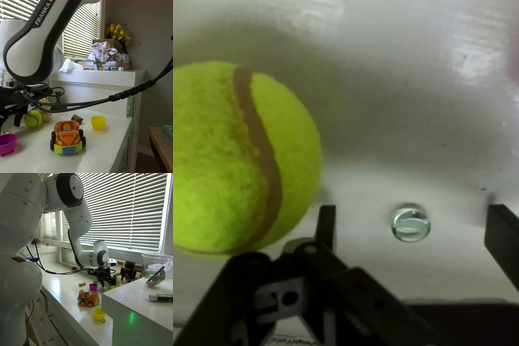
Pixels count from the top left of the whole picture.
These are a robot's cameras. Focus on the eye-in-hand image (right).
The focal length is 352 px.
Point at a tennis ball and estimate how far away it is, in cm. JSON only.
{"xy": [216, 159], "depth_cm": 9.2}
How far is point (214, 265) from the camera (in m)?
0.20
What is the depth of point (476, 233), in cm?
17.8
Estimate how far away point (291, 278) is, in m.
0.11
